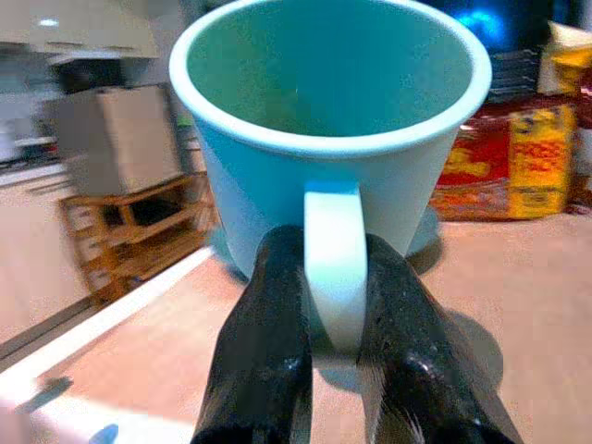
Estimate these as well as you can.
Of pixel (468, 302) and pixel (459, 269), the more remote from the camera is pixel (459, 269).
Straight-line distance, pixel (468, 302) to pixel (546, 50): 39.1 cm.
From where the picture was taken, pixel (537, 396) is about 17.8 cm away.
The distance between the lens and pixel (546, 50) is 46.8 cm.
The camera depth at pixel (352, 192) is 7.8 cm.
Seen from the camera, of pixel (366, 63) and pixel (524, 367) the further one is pixel (524, 367).
The distance separating pixel (352, 192) and pixel (537, 396) is roughly 17.1 cm.
